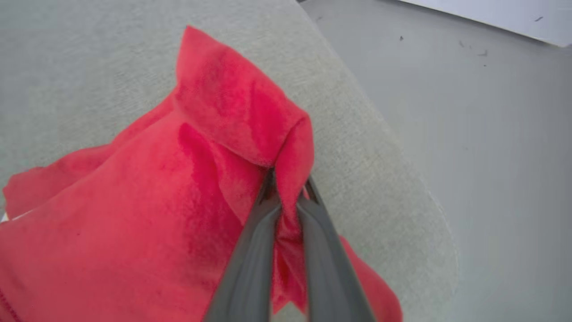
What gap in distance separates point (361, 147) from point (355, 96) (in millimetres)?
45

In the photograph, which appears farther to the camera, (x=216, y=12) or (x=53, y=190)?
(x=216, y=12)

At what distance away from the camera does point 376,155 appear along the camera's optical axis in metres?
0.168

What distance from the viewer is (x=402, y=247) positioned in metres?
0.151

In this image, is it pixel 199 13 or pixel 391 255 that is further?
pixel 199 13

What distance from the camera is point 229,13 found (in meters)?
0.199

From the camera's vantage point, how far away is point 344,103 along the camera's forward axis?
0.180 m

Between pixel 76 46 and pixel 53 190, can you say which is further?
pixel 76 46

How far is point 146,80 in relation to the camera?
0.170 m

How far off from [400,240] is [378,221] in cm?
2.0

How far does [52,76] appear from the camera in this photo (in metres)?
0.166

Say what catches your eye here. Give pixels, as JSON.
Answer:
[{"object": "garment", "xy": [134, 201]}, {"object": "grey floor", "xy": [491, 134]}]

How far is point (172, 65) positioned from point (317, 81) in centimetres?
12.0

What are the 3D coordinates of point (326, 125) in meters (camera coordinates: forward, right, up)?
(0.173, 0.033, 0.026)

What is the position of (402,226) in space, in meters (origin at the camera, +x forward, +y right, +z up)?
(0.154, 0.085, -0.050)

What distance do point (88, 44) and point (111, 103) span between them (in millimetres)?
67

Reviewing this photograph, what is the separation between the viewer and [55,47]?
0.175 m

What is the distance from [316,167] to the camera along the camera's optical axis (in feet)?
0.532
